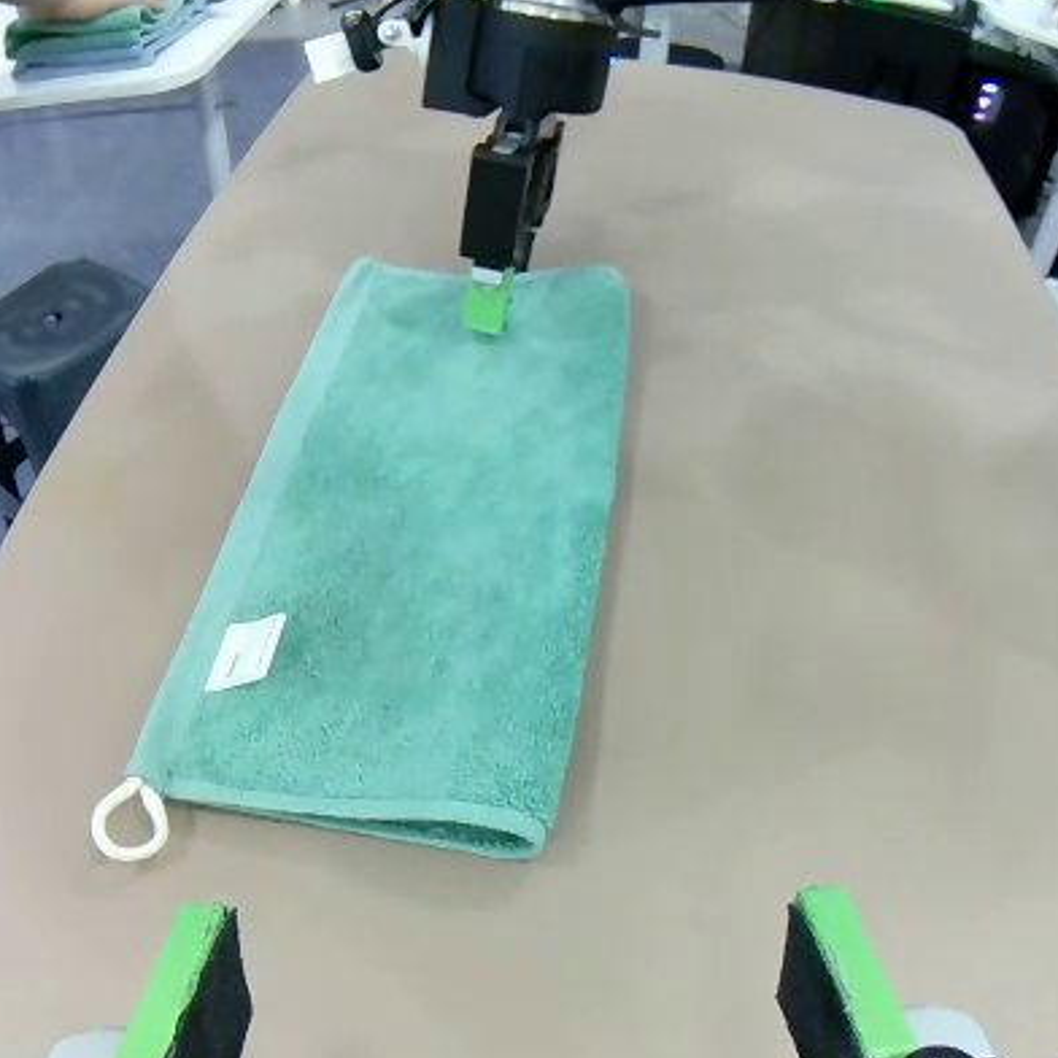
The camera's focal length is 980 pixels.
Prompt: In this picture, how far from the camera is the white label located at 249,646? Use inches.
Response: The white label located at 249,646 sits about 15.6 inches away.

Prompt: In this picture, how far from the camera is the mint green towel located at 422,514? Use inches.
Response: The mint green towel located at 422,514 sits about 17.1 inches away.

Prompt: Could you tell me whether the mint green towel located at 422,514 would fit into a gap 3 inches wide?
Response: No

